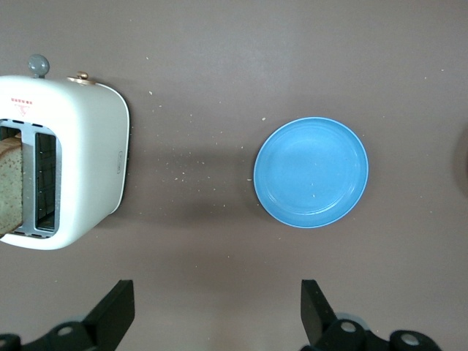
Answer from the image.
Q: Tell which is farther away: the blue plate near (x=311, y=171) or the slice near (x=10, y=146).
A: the blue plate
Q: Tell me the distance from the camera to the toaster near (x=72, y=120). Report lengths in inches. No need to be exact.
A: approximately 13 inches
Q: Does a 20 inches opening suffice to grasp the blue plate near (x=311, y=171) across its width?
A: yes
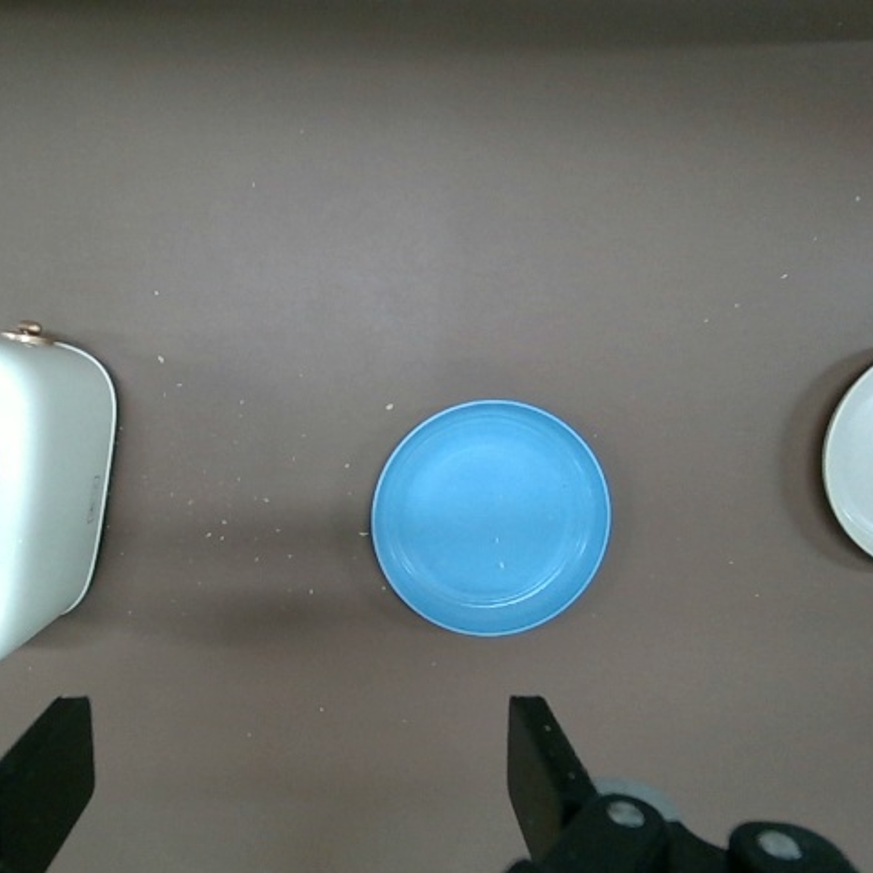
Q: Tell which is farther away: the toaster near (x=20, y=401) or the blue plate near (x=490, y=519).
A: the blue plate
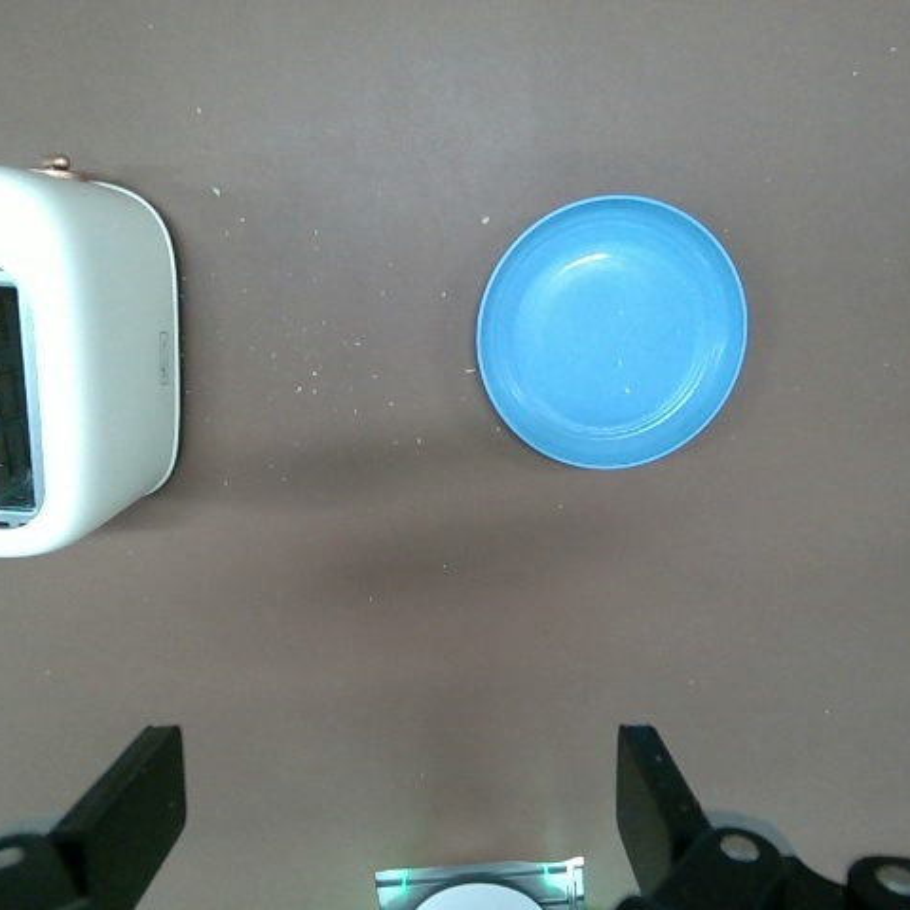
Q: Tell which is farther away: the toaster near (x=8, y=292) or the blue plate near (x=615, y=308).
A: the blue plate
